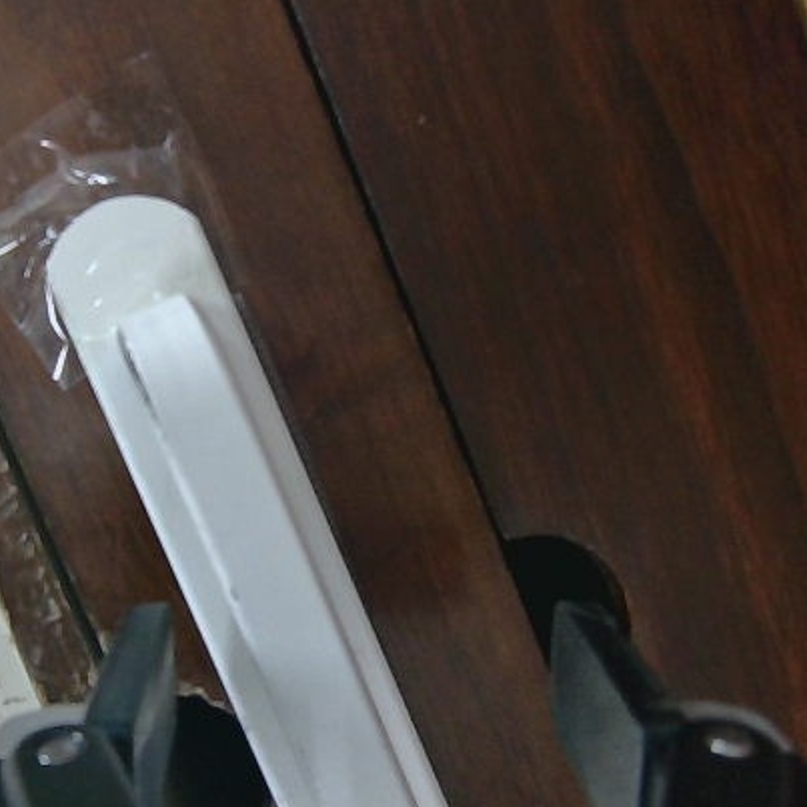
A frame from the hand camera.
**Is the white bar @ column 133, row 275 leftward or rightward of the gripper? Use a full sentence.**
Horizontally, the white bar @ column 133, row 275 is offset from the gripper to the left.

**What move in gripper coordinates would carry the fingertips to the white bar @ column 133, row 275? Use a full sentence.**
Using the gripper's own axes, the move from the fingertips to the white bar @ column 133, row 275 is 4.0 cm to the left, 5.8 cm up and 1.7 cm forward.

